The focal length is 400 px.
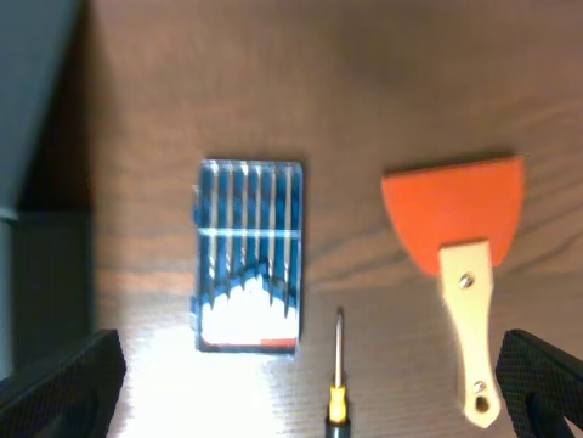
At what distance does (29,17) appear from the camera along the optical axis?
0.857 ft

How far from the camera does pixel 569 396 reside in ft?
0.223

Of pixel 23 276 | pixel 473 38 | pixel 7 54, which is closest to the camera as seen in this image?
pixel 23 276

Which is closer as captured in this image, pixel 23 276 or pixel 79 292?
pixel 23 276

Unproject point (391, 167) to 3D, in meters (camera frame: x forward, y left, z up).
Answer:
(0.277, -0.071, 0.036)

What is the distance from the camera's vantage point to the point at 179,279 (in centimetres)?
28.2

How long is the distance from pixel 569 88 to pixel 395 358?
23.1 cm

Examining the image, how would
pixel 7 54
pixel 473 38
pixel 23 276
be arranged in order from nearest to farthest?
pixel 23 276 → pixel 7 54 → pixel 473 38

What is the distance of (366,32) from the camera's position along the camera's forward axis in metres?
0.272

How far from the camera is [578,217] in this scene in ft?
0.906

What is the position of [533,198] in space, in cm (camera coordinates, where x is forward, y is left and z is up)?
(27.6, -17.5, 1.4)

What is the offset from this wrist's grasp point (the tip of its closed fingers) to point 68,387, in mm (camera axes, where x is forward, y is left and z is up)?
(-18, 46, 2)

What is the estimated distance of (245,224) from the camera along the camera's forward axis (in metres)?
0.278

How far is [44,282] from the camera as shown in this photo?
0.228 metres

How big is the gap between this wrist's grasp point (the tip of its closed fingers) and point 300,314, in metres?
0.191

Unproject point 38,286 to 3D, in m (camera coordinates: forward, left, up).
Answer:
(0.224, 0.141, -0.038)

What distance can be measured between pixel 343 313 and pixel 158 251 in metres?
0.138

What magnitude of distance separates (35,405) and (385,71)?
0.883ft

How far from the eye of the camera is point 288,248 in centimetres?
27.8

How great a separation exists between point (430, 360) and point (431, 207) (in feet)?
0.370

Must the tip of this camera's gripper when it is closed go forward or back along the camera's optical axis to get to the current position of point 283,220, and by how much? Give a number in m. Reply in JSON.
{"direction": "forward", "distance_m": 0.183}

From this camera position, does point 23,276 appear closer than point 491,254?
Yes

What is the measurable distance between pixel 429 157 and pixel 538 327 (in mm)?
149

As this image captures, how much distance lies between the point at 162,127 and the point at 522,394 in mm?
261

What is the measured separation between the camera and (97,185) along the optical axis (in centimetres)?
28.0

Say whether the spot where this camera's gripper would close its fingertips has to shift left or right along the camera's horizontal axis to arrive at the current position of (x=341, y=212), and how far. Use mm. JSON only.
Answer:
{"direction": "right", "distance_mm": 32}
